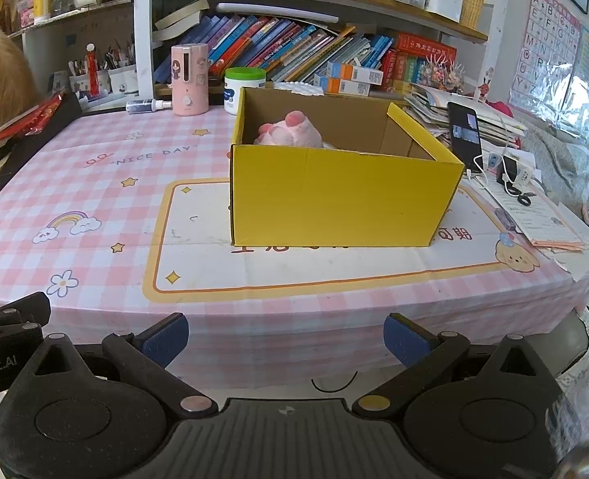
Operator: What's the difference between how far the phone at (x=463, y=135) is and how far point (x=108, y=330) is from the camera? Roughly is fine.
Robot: Roughly 302 mm
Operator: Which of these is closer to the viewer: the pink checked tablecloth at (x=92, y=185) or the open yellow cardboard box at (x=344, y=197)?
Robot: The open yellow cardboard box
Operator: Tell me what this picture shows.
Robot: A black two-fingered gripper faces a cluttered desk where a pink plush toy sits in an open yellow box, with books, a phone and papers around it.
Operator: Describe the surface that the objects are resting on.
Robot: The objects are on a table or desk covered with a pink and white checked cloth with cartoon decorations.
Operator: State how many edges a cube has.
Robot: A cube has 12 edges.
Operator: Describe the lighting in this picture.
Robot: Bright and fairly even
